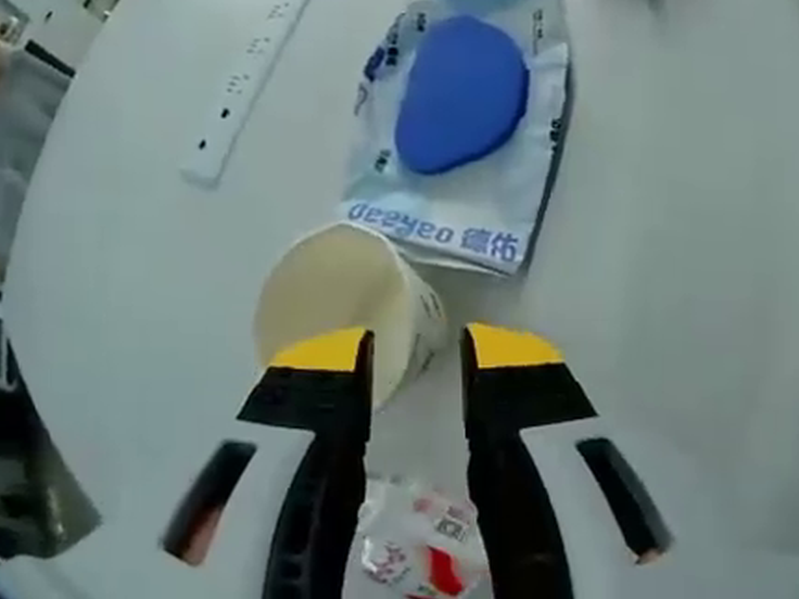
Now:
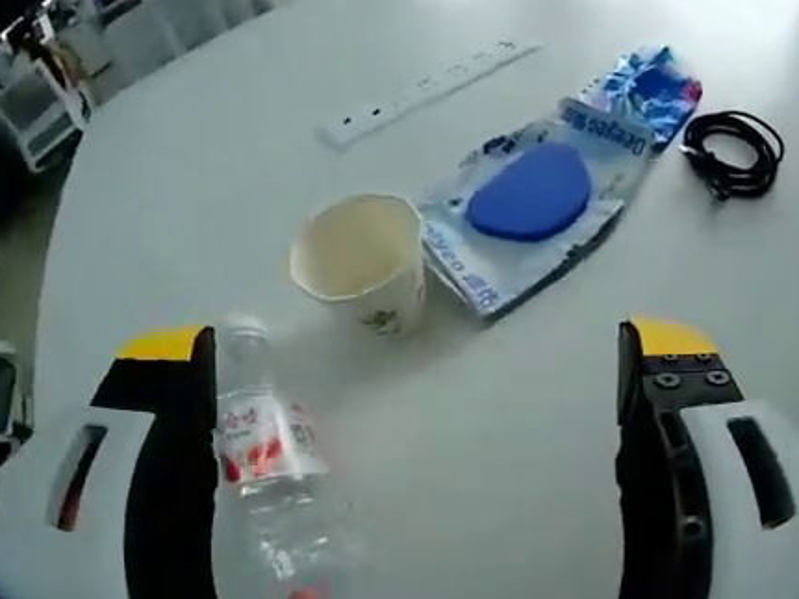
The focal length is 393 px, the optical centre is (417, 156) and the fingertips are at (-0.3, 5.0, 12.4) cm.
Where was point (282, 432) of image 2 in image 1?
[438, 545]
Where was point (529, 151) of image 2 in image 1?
[419, 46]
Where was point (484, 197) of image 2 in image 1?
[409, 130]
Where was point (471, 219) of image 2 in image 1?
[415, 167]
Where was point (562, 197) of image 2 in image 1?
[497, 75]
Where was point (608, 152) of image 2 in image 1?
out of view
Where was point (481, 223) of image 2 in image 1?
[429, 165]
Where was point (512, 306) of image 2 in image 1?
[535, 238]
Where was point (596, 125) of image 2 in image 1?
out of view
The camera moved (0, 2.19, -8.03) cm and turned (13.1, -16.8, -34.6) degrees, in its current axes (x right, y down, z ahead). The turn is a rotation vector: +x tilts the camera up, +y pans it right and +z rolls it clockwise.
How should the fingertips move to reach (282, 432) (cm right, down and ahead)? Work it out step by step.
In image 1: (438, 545)
Lens distortion: too large to triangulate
Estimated depth ≈ 15.2 cm
Right of the camera ≈ -6.7 cm
Down from the camera ≈ 13.8 cm
From the fingertips = (right, down, depth) - fingertips = (-6.7, 13.8, 15.2) - (-0.3, 5.0, 12.4) = (-6.4, 8.8, 2.8) cm
If I closed now, would that point be between the fingertips? no
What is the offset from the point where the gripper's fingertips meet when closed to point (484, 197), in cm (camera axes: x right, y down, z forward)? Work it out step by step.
In image 1: (409, 130)
Lens distortion: small
Without the rotation = (409, 130) rotated by (-13.1, 16.8, 34.6) degrees = (511, 252)
Parallax in y = 252 - 197 = 55 px
Pixels from centre = 252 - 156 = 96 px
Depth = (focal length × move down - pixels from centre × move ahead) / parallax = (393 × 2.19 - 96 × (-8.03)) / 55 = (860.67 - (-770.88)) / 55 = 1631.55 / 55 = 29.7 cm
Right of the camera = (x - centre x) × depth / focal length = (484 - 417) × 29.7 / 393 = 5.1 cm
Down from the camera = (y - centre y) × depth / focal length = (197 - 156) × 29.7 / 393 = 3.1 cm
From the fingertips = (right, down, depth) - fingertips = (5.1, 3.1, 29.7) - (-0.3, 5.0, 12.4) = (5.4, -1.9, 17.3) cm
If I closed now, would that point be between the fingertips? no
